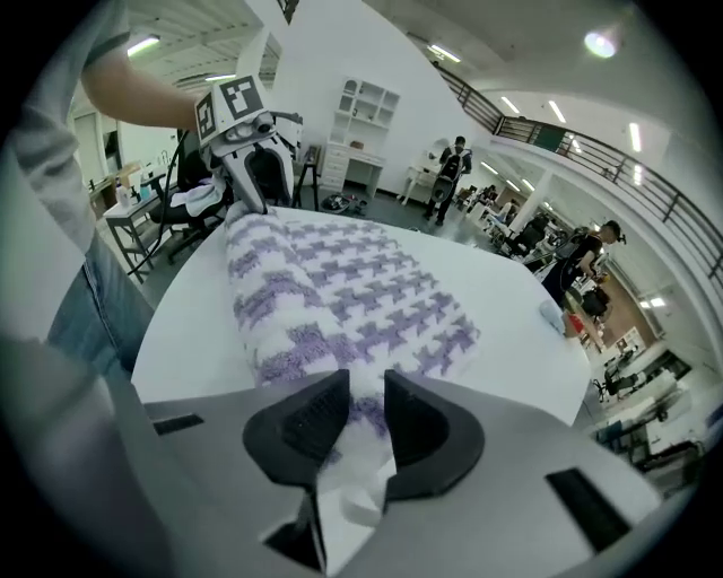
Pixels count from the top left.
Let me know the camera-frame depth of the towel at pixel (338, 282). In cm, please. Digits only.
25.2

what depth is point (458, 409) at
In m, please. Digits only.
0.059

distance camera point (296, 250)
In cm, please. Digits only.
27.3

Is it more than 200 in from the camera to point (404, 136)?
no

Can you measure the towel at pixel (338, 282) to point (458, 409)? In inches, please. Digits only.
8.5

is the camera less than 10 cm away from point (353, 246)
no

